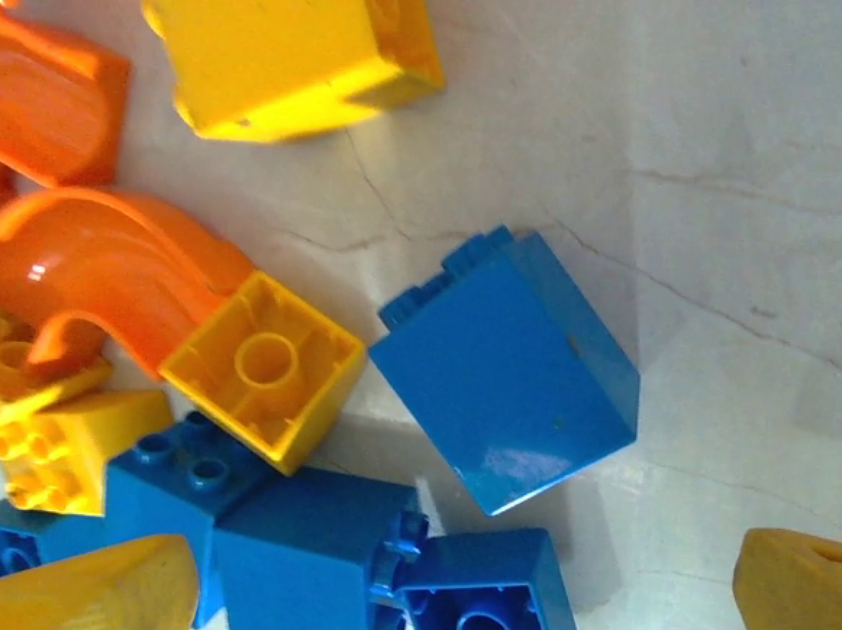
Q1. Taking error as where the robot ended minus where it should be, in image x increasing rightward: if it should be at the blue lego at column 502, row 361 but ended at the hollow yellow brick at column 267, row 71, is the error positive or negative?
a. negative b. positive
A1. a

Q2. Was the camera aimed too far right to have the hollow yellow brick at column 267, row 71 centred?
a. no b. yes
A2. b

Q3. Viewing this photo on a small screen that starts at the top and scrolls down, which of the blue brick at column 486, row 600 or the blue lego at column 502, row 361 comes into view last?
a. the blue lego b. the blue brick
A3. b

